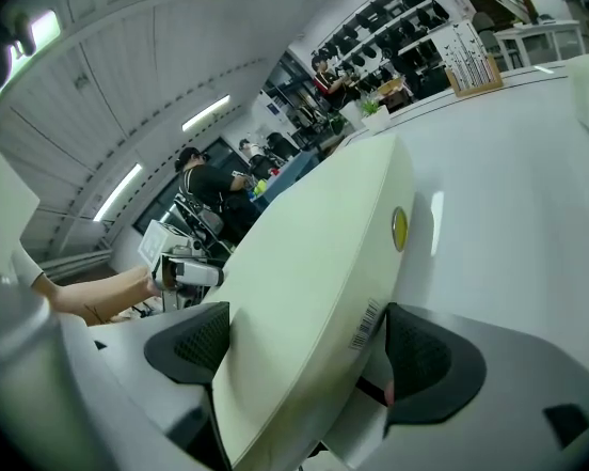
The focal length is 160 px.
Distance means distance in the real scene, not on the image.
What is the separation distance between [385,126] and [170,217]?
5.105 meters

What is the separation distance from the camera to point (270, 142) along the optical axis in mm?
2018

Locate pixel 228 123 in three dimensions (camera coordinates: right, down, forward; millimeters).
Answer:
(-2087, -3427, 4188)

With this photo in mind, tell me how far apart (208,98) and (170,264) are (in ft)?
12.971

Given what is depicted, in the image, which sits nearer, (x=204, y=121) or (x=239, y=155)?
(x=204, y=121)

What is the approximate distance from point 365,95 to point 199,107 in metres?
3.212

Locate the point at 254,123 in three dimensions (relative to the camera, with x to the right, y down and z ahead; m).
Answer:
(-1.346, -3.598, 4.491)

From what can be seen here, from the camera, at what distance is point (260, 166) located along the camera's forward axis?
2461 mm

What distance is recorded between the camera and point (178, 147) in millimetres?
3356

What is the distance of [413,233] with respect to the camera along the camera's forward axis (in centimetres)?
12.9

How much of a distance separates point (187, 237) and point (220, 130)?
5389mm

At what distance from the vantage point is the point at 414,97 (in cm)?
138.2

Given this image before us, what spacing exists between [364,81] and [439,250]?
3151 mm

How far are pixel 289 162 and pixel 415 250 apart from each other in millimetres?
1691

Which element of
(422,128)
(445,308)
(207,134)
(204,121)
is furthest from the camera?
(207,134)

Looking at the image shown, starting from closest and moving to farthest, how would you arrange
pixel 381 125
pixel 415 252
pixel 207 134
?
pixel 415 252, pixel 381 125, pixel 207 134

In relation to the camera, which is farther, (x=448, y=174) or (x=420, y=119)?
(x=420, y=119)

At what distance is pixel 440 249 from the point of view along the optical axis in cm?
10.1

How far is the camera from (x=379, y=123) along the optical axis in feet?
0.943

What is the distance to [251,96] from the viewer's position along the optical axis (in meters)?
3.703

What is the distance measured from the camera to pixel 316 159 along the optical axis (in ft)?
5.453

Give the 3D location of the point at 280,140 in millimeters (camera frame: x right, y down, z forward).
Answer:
(-202, -1238, 1908)

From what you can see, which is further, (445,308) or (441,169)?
(441,169)
